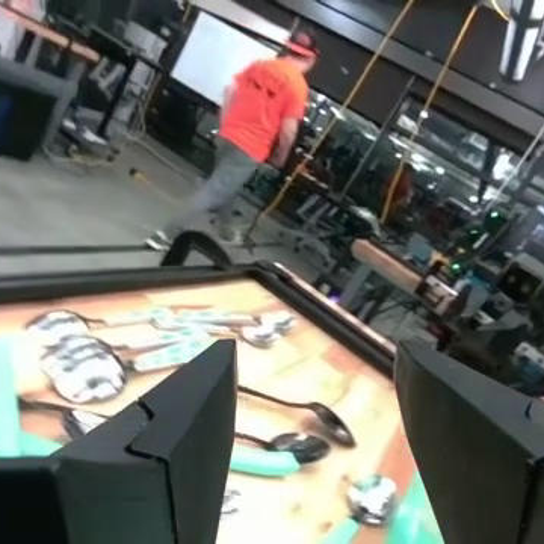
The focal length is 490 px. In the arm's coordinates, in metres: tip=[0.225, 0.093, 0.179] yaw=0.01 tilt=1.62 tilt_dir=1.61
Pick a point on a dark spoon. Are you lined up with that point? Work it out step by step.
Dark spoon: at (333, 423)
Going straight down, the gripper lands: below the image
Gap right in the image ≈ 0.163 m
Gap up in the image ≈ 0.338 m
Image right, in the arm's axes = (cos(yaw), sin(yaw)) = (cos(0.01), sin(0.01)) = (1.000, 0.010)
Image up, in the arm's axes = (-sin(yaw), cos(yaw)) = (-0.010, 1.000)
Move = gap right × image right + gap up × image up = 0.163 × (1.000, 0.010) + 0.338 × (-0.010, 1.000) = (0.160, 0.340) m
Target = tip + move = (0.225, 0.093) + (0.160, 0.340) = (0.385, 0.433) m
Distance to move = √(0.160² + 0.340²) = 0.376 m
Lined up (within 0.02 m)? 0.376 ≥ 0.02, so no
